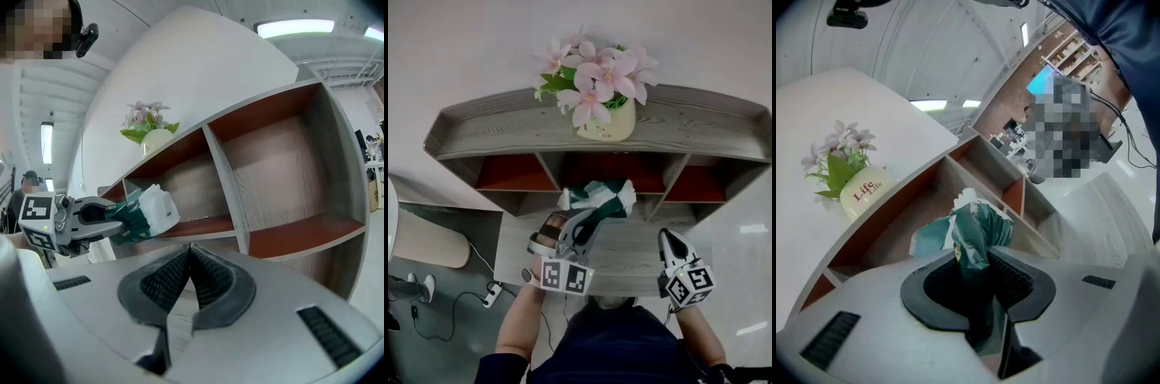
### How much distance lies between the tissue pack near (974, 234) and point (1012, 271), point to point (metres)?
0.046 m

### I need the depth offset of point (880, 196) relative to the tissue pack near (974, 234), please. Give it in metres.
0.054 m

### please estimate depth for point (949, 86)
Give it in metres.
2.093 m

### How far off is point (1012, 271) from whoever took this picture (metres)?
0.071 m

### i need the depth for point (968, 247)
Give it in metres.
0.098 m

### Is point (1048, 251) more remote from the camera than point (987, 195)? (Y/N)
Y

